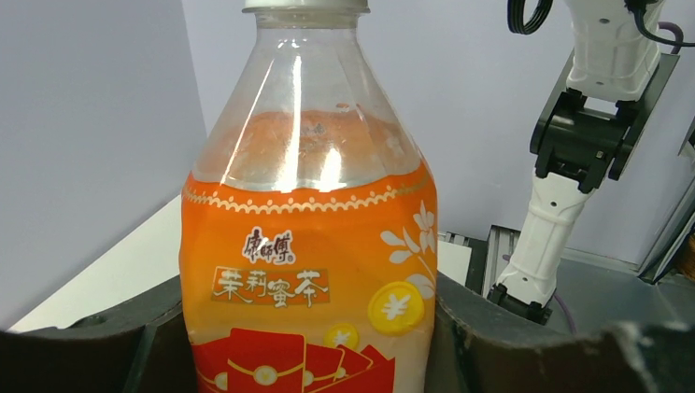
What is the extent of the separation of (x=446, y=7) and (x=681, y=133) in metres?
0.459

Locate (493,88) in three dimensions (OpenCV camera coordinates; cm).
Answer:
(26.8, -19.9, 75.0)

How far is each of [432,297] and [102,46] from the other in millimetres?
827

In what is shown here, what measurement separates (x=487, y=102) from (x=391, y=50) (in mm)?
205

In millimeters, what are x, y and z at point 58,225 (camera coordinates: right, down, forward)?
(-520, 52, 705)

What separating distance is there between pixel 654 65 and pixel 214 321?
0.460 m

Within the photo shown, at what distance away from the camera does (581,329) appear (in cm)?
68.4

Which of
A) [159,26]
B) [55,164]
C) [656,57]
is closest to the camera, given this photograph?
[656,57]

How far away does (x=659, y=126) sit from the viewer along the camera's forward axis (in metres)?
0.709

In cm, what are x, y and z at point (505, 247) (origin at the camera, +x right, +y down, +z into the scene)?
(33.3, 10.8, 85.8)

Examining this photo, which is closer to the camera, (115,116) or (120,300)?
(120,300)

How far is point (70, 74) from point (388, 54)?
564 millimetres

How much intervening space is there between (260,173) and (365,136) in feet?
0.079

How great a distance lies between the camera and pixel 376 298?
3.23 inches

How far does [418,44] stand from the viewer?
29.72 inches

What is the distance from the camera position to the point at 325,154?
0.085 metres

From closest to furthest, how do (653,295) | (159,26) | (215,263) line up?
(215,263)
(653,295)
(159,26)

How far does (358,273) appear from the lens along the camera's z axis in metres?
0.080

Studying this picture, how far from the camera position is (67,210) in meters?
0.715

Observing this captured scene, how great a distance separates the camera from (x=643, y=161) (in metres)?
0.741

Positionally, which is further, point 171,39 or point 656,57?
point 171,39

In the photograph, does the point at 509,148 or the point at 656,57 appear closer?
the point at 656,57

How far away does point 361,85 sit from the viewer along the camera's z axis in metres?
0.094
